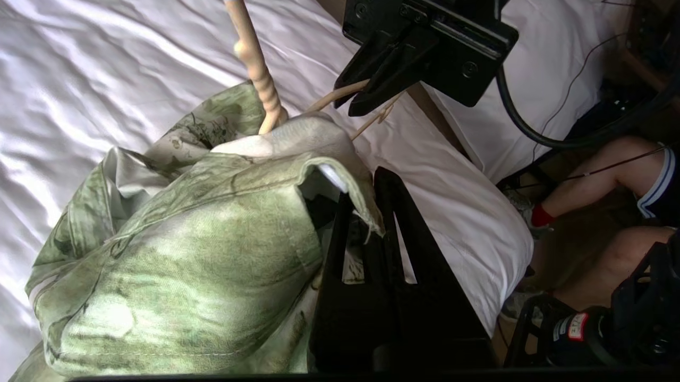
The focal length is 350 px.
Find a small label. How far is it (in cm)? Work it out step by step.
Pixel: (579, 319)
Opposite edges: (574, 340), (580, 313)
Size in pixels = √((580 − 574)² + (340 − 313)²) = 28 px
Actual size ≈ 3.5 cm
Distance from the camera = focal length × actual size / size in pixels = 350 × 3.5 / 28 = 43.8 cm
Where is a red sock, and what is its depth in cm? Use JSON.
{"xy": [542, 219], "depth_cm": 125.7}
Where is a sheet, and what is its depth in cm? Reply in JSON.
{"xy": [114, 62], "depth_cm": 42.5}
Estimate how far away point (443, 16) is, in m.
0.221
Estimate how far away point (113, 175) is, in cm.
28.8
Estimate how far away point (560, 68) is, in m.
0.982
